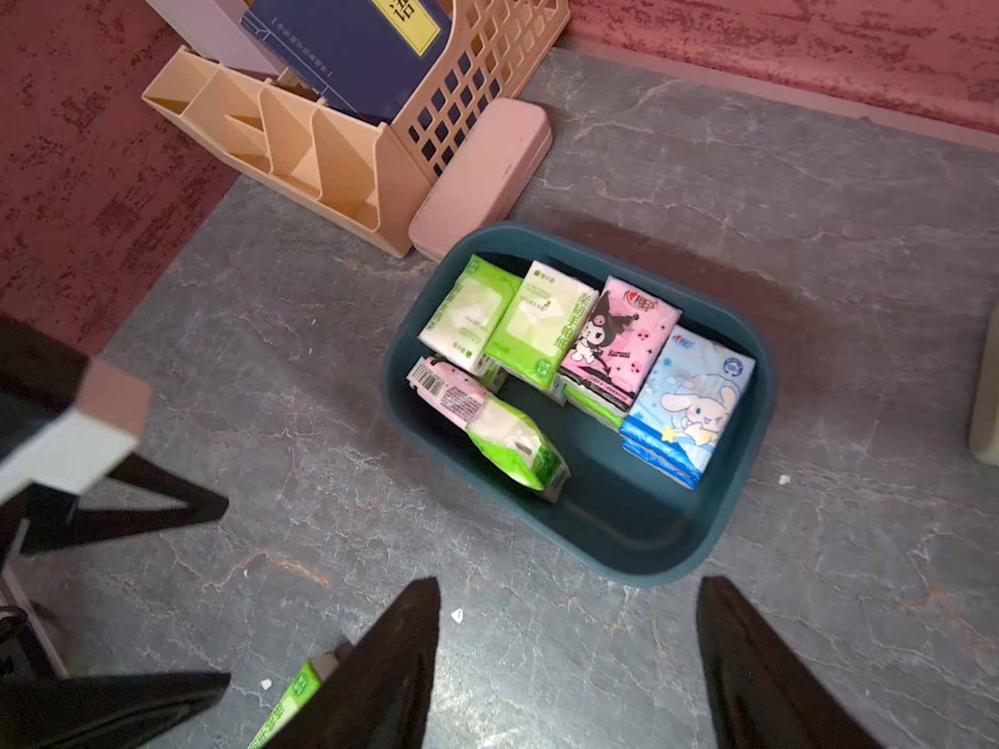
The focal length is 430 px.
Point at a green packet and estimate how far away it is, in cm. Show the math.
Position in the image: (533, 337)
Edge pixels: (516, 375), (569, 277)
Size in the image = √((569 - 516)² + (375 - 277)²) = 111 px
True size ≈ 7.3 cm
Depth = focal length · true size / size in the image = 430 · 7.3 / 111 = 28.3 cm
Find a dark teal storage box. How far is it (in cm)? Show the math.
Position in the image: (639, 526)
Edge pixels: (424, 288), (741, 490)
Size in the image = √((741 - 424)² + (490 - 288)²) = 376 px
True size ≈ 24.5 cm
Depth = focal length · true size / size in the image = 430 · 24.5 / 376 = 28.0 cm
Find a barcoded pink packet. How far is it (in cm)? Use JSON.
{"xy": [453, 393], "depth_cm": 29.3}
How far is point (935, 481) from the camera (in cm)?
26.1
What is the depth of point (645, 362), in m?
0.268
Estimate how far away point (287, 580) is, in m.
0.339
